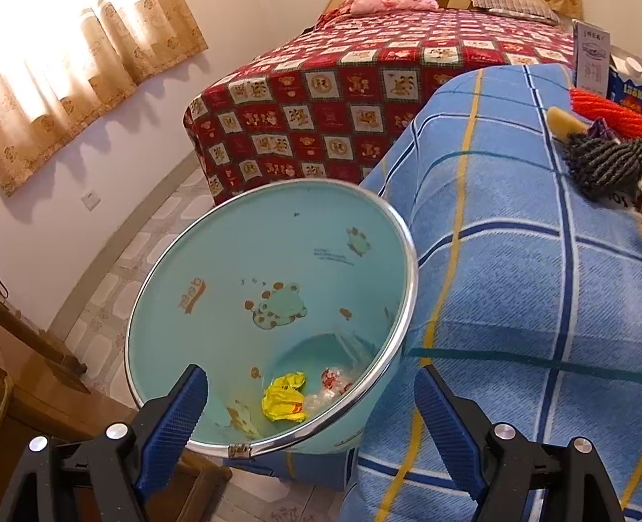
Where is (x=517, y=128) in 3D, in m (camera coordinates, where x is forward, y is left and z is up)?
(0.232, -0.187, 0.130)

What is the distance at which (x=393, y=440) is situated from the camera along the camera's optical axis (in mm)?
163

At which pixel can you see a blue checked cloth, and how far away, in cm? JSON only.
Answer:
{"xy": [535, 309], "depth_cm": 13.4}

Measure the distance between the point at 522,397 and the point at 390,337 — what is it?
8.7cm

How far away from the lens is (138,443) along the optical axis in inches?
2.29

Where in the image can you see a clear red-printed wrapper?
(335, 382)

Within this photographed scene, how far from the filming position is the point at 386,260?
242mm

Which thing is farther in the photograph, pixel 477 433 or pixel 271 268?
pixel 271 268

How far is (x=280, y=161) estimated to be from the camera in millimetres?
960

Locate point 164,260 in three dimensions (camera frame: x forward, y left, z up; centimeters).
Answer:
(25.2, 14.0, 0.3)

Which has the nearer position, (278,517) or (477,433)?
(477,433)

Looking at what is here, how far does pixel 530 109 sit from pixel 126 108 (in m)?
1.83

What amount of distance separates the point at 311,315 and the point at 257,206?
16.7cm

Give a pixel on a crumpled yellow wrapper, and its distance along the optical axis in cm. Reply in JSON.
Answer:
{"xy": [282, 397], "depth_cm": 33.8}

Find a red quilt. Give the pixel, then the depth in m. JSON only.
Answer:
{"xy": [335, 109], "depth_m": 0.745}

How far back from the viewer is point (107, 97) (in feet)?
3.74

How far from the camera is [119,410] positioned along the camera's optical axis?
0.57 meters

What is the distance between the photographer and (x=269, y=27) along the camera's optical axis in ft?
7.34

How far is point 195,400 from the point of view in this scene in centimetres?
9.0

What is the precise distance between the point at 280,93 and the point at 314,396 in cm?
75.6

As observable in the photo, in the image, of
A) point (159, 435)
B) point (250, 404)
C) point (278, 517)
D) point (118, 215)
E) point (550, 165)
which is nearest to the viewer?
point (159, 435)

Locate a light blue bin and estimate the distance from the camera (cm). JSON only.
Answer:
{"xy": [269, 279], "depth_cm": 34.4}
